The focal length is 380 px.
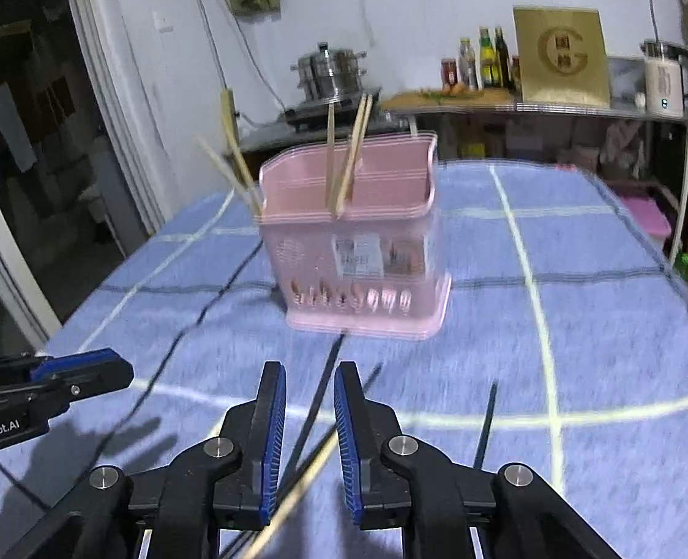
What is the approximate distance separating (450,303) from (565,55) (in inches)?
40.25

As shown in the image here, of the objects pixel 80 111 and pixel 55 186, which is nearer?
pixel 80 111

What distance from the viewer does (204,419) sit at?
267 millimetres

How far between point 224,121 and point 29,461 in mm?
1351

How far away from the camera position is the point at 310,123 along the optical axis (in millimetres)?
1286

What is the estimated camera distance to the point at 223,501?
0.06m

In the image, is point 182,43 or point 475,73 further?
point 475,73

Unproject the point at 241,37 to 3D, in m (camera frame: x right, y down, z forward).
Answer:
(-0.432, -1.087, 1.387)

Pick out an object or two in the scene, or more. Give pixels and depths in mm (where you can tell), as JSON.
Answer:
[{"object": "pink slotted utensil holder", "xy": [358, 249], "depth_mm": 279}, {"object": "wooden chopstick", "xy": [291, 499], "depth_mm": 201}, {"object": "kettle", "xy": [668, 77]}, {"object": "black chopstick", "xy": [321, 441], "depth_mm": 236}]

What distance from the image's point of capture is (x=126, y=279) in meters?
0.52

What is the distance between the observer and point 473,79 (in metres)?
1.32

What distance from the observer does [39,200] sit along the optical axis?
2452mm

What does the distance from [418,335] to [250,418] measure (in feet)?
0.75

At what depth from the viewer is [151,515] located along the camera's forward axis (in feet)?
0.19

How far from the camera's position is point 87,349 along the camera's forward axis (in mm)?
374

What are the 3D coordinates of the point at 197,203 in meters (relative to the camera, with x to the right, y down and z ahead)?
(-0.303, -0.160, 0.732)

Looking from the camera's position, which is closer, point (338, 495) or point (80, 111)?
point (338, 495)

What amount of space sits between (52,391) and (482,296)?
32.9 centimetres
